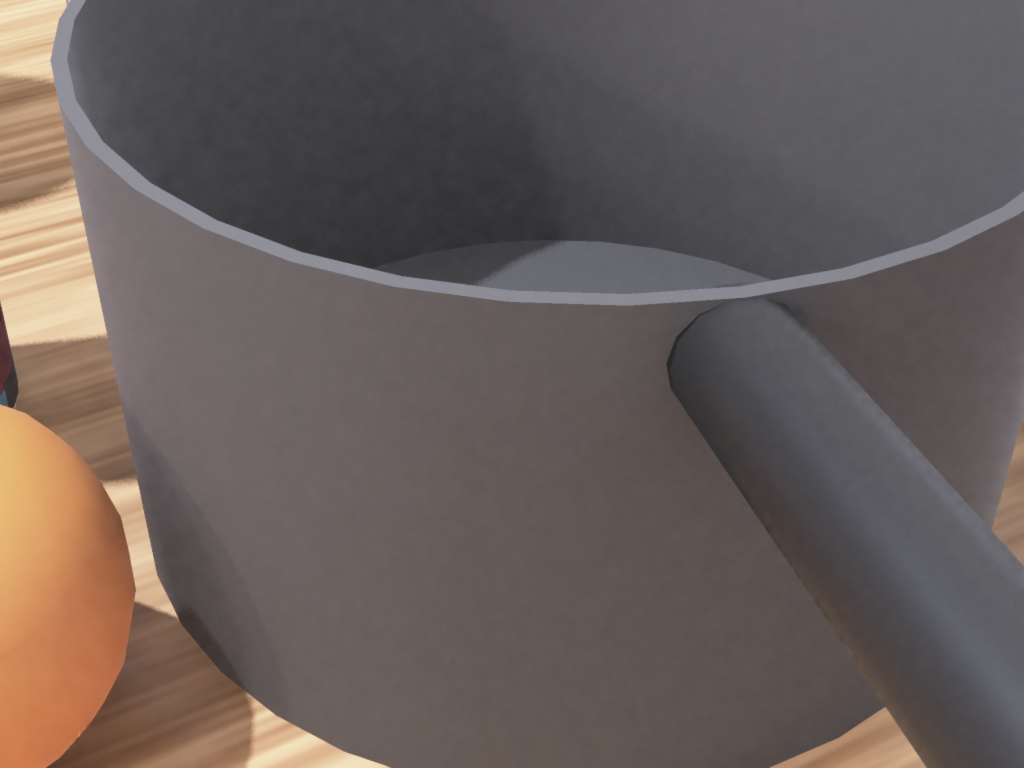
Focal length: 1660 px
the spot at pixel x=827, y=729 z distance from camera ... 32 centimetres.
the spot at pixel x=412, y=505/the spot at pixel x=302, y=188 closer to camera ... The spot at pixel x=412, y=505.
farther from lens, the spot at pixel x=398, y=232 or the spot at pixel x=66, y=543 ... The spot at pixel x=398, y=232.
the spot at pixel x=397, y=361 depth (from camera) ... 25 centimetres.
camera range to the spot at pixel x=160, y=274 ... 28 centimetres.
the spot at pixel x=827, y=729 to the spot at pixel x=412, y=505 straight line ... 10 centimetres.
